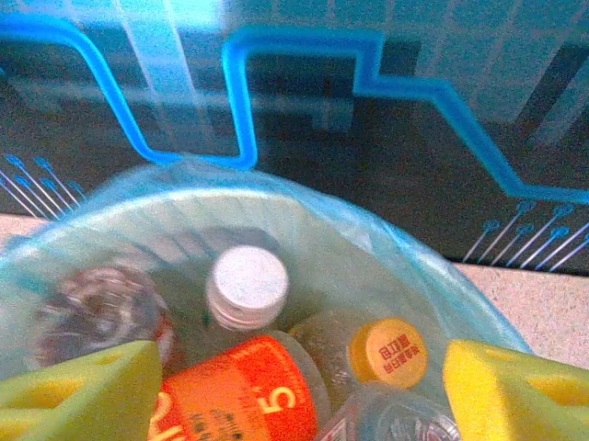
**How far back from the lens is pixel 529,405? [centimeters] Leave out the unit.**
6.1

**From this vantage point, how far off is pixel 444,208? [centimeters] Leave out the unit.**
38.7

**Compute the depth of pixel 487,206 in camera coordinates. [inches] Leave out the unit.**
14.8

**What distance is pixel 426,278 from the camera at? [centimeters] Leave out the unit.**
14.7

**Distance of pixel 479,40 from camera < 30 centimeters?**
Yes

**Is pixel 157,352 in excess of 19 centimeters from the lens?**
No

